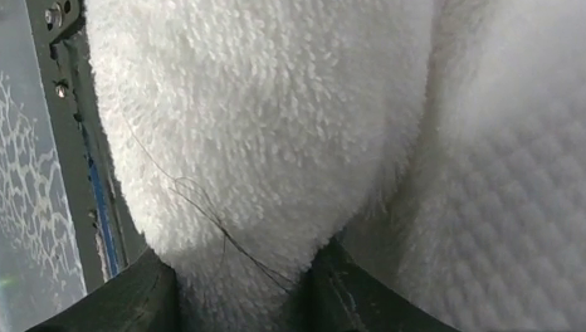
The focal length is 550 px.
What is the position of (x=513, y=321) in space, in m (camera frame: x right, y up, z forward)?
(0.049, -0.034, 0.124)

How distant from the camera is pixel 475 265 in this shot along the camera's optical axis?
0.416ft

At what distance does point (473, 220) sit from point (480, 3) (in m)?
0.048

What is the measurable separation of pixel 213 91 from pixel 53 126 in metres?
0.303

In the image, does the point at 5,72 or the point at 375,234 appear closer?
the point at 375,234

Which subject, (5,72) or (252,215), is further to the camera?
(5,72)

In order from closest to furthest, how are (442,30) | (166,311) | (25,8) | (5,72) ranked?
(166,311)
(442,30)
(25,8)
(5,72)

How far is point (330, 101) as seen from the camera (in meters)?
0.104

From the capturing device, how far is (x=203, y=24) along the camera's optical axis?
100 millimetres

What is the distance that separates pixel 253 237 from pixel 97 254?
0.877 ft

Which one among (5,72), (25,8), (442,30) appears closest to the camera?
(442,30)

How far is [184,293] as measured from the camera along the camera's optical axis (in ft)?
0.368

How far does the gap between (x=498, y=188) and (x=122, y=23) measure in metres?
0.087

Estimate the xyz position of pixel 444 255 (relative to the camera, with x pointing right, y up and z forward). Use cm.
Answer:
(3.5, -2.1, 13.0)

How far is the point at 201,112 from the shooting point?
0.341ft

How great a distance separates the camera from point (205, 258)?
0.111 metres

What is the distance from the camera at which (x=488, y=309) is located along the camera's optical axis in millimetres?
126

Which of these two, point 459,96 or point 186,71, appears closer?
point 186,71

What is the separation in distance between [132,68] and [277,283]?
0.053m

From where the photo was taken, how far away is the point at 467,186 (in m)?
0.127

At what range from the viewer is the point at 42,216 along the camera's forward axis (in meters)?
0.432

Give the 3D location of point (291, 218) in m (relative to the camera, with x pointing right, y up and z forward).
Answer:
(-0.001, -0.011, 0.111)
